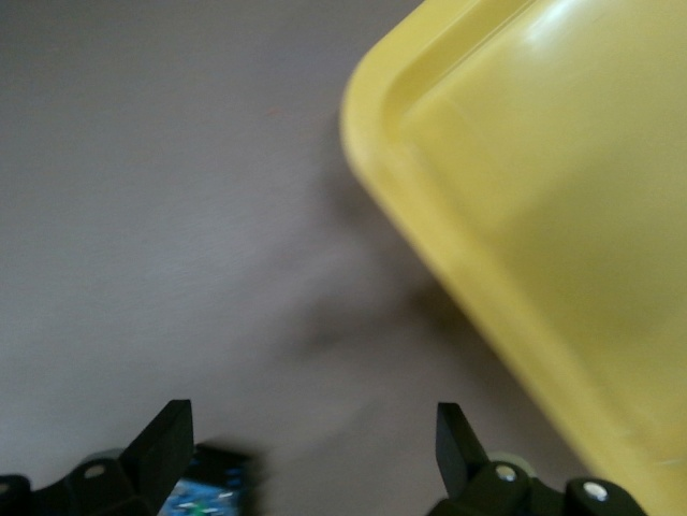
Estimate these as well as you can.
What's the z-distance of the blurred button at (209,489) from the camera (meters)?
~0.198 m
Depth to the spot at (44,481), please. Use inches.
~9.4 in
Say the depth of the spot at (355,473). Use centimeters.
~22.1 cm
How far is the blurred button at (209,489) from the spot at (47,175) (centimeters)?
~17.8 cm
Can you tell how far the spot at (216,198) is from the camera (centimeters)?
~20.6 cm
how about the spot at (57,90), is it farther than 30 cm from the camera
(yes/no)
no
